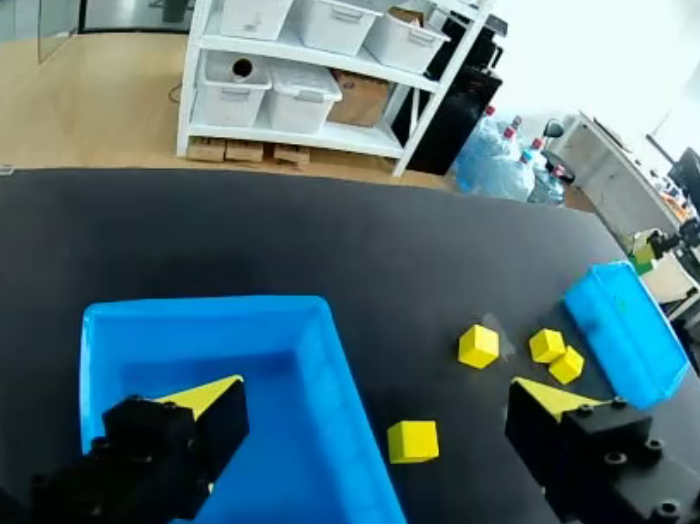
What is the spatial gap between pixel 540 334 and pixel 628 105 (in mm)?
3526

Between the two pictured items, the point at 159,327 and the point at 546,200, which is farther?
the point at 546,200

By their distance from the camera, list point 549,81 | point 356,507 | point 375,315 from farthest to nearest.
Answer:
1. point 549,81
2. point 375,315
3. point 356,507

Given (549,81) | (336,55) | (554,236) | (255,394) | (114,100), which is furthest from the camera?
(549,81)

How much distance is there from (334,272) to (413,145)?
4.974ft

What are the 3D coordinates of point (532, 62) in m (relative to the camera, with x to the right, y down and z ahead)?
(1.274, -1.420, 2.051)

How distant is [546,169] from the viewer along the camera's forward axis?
1760mm

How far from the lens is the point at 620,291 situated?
1.666 ft

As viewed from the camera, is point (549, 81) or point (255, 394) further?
point (549, 81)

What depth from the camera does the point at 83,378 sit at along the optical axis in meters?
0.16

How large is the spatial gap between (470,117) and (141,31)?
2713 millimetres

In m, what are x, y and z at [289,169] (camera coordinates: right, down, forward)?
(-0.277, -0.419, 1.594)

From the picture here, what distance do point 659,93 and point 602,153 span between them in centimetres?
112.4

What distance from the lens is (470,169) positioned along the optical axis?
184.5 cm

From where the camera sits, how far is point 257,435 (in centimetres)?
23.9

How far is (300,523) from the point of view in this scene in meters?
0.20

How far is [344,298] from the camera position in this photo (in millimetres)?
352

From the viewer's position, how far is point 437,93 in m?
1.50

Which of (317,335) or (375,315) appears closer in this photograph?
(317,335)

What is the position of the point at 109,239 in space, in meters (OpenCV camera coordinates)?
(-0.234, -0.020, 0.294)

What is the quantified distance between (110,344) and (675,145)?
4337 mm

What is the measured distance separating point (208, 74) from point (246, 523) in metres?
1.45

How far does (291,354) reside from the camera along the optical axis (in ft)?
0.95
